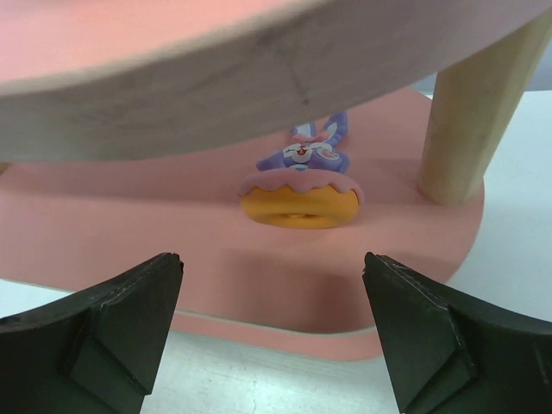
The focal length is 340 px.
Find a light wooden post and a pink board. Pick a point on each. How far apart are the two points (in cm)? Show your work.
Light wooden post: pixel (479, 90), depth: about 11.8 cm
Pink board: pixel (269, 286), depth: about 17.8 cm
Offset in the image plane: about 11.1 cm
Depth offset = 17.8 - 11.8 = 6.0 cm
Total distance = sqrt(offset in the image plane^2 + depth offset^2) = sqrt(11.1^2 + 6.0^2) = 12.6 cm
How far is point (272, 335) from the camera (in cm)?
33.1
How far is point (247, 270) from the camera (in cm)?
18.5
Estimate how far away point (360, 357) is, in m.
0.304
